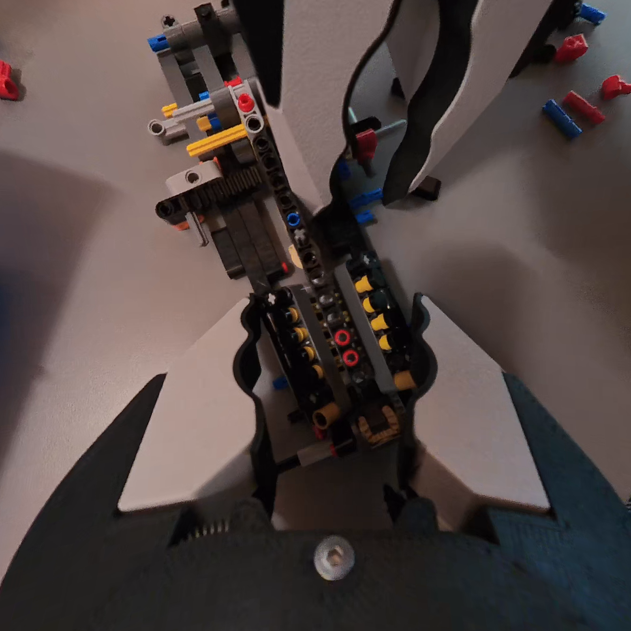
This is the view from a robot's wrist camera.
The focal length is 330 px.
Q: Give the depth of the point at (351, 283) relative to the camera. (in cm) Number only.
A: 12.7
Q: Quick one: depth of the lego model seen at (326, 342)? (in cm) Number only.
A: 12.5
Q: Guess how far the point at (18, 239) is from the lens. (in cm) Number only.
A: 15.7
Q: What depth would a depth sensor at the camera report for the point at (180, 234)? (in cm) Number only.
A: 15.9
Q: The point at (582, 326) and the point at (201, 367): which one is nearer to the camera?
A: point at (201, 367)
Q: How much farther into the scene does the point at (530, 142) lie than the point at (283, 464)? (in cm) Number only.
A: 3.4
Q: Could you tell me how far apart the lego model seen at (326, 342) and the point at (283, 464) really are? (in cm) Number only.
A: 5.7
